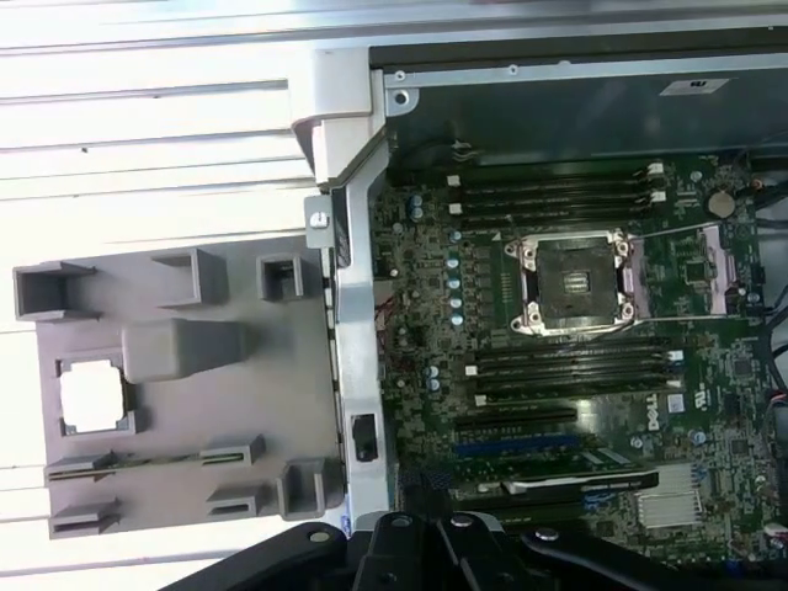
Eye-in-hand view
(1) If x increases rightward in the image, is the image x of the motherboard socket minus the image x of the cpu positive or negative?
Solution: Positive.
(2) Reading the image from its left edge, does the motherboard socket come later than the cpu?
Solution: Yes.
